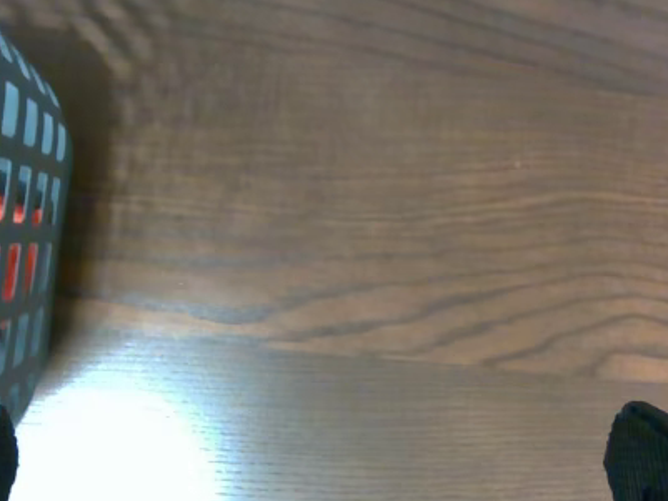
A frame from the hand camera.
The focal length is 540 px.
distance the surface at [189, 420] to the surface at [237, 72] (centimeters):
22.6
the surface at [387, 5] camera range (centimeters):
35.4
the surface at [189, 420] distance from lens (centimeters):
34.2
the surface at [237, 72] distance to camera (centimeters):
34.6
the surface at [387, 5] distance from the surface at [427, 100] (centimeters):
6.7
the surface at [427, 100] distance to camera (centimeters):
35.6
